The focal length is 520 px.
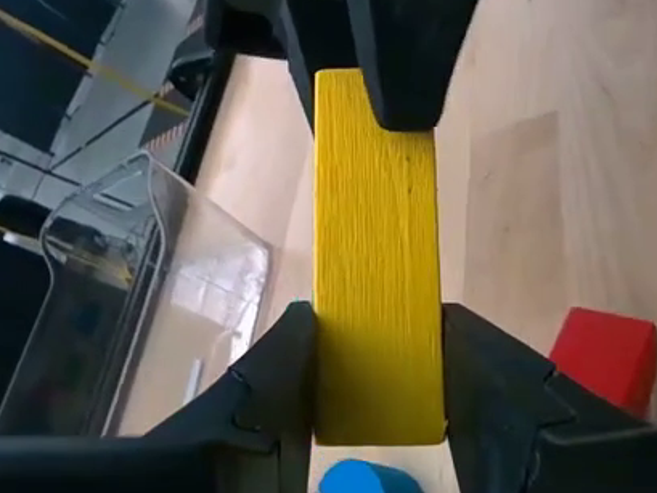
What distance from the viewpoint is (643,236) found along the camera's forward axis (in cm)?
20.4

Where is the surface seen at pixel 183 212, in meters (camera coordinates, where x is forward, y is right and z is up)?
(0.313, -0.087, 0.020)

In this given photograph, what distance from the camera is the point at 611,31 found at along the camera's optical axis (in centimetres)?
25.5

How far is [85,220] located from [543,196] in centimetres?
34.6

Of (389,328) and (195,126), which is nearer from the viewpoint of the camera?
(389,328)

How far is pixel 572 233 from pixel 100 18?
13.925 ft

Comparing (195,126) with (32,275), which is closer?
(195,126)

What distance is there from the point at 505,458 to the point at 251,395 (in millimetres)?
35

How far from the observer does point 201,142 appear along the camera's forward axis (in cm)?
53.0

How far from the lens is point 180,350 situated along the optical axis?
0.400m

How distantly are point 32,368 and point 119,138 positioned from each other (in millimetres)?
3174

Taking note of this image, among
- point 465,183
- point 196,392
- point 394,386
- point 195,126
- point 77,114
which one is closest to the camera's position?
point 394,386

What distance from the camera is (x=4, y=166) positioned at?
10.090 ft

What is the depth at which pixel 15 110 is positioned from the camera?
3.151 metres

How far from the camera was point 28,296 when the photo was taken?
53.17 inches

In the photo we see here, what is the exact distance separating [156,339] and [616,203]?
1.162 ft

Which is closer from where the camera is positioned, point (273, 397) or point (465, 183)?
point (273, 397)

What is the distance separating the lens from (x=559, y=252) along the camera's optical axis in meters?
0.225

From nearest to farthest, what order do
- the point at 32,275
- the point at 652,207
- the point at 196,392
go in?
the point at 652,207
the point at 196,392
the point at 32,275

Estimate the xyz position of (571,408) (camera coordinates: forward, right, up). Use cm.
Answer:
(6.3, 2.9, -2.0)

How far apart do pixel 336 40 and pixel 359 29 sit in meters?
0.042

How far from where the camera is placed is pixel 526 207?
24.6 centimetres

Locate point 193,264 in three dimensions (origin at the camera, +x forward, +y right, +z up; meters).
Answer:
(0.313, -0.081, -0.010)
